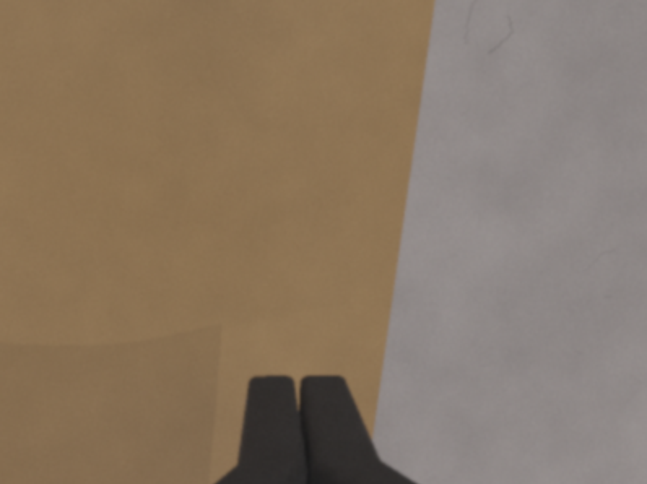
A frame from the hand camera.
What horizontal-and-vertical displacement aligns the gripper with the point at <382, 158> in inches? That's 0.9 in right and 1.8 in up.
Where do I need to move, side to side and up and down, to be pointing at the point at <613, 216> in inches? About 3.7 in right and 1.0 in up.
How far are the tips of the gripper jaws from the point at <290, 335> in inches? Close to 1.3 in.
